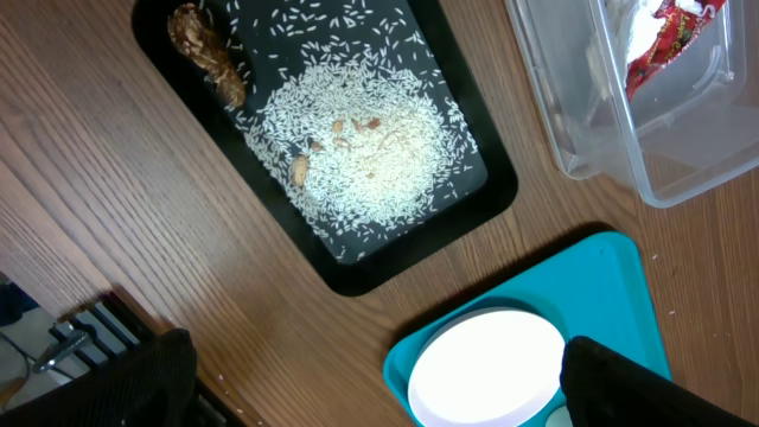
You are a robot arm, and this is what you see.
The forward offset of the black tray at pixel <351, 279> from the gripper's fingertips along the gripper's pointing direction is 23.5 centimeters.
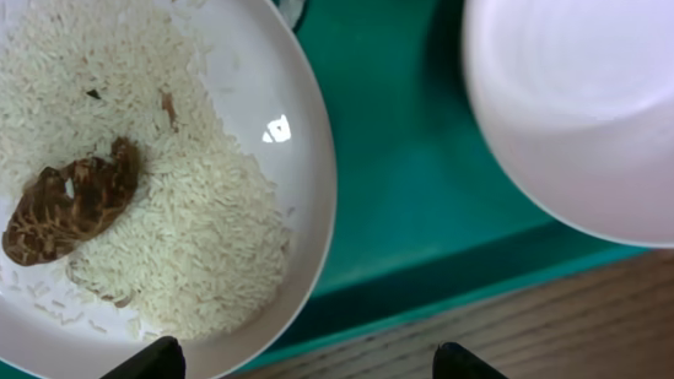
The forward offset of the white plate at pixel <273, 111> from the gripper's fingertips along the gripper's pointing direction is 7.7 centimeters.
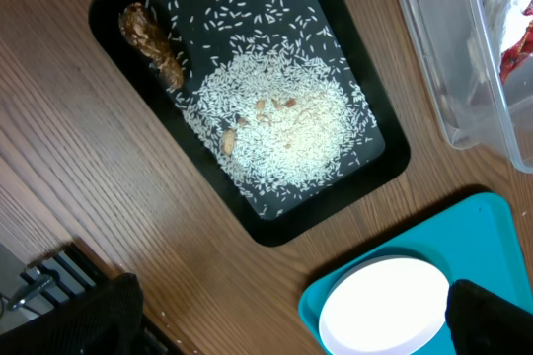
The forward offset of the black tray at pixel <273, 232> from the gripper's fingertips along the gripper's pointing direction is 22.9 centimeters.
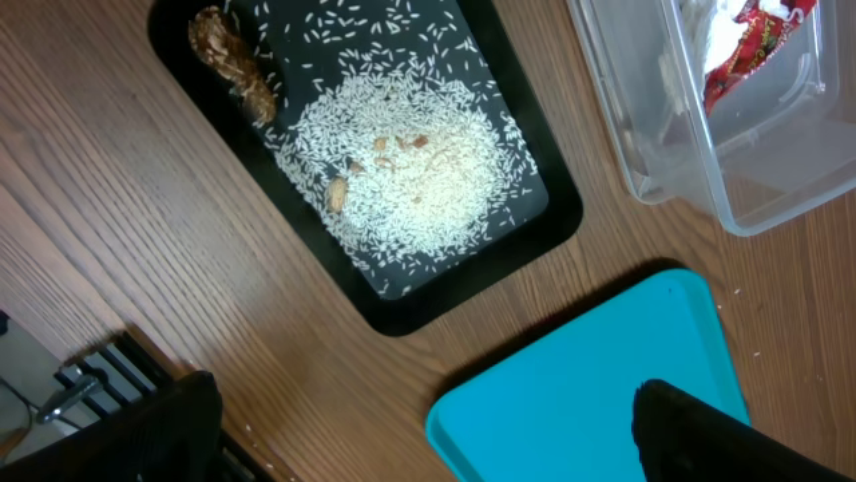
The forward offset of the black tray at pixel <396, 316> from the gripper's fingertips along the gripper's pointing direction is 22.9 centimeters.
